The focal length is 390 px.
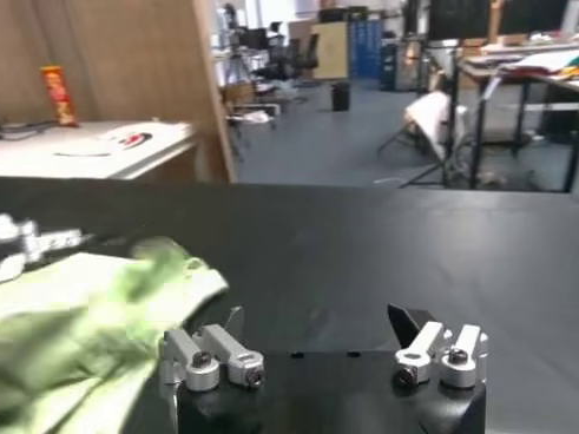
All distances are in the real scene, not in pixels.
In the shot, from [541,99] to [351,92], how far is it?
322.8cm

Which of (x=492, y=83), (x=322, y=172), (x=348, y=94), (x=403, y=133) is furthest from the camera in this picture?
(x=348, y=94)

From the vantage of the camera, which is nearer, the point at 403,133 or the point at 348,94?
the point at 403,133

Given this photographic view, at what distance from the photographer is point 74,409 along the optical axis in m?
0.298

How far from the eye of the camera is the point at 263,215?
59.0cm

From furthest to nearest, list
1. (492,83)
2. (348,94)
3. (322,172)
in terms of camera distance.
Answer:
1. (348,94)
2. (322,172)
3. (492,83)

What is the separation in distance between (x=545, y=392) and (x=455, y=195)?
357 millimetres

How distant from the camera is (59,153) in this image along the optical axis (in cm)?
106.9

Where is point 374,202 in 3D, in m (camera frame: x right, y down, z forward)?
(0.130, -0.022, 0.594)

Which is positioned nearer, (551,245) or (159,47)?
(551,245)

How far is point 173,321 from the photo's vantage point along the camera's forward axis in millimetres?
371

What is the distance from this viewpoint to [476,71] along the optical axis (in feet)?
6.659

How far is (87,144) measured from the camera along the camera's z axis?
1084mm

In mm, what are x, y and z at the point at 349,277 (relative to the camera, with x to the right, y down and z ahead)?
(67, 67, 428)

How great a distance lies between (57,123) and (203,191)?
1.135 metres

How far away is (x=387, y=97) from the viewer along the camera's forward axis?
573.1 cm

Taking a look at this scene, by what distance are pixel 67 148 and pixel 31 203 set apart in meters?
0.426

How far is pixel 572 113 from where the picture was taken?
3.238m

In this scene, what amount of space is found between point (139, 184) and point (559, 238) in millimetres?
700

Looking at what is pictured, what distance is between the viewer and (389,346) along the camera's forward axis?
0.332 metres

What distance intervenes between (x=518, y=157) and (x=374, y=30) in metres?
5.019

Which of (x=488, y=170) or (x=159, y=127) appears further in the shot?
(x=488, y=170)

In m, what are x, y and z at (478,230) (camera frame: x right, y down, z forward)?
(0.241, 0.017, 0.489)
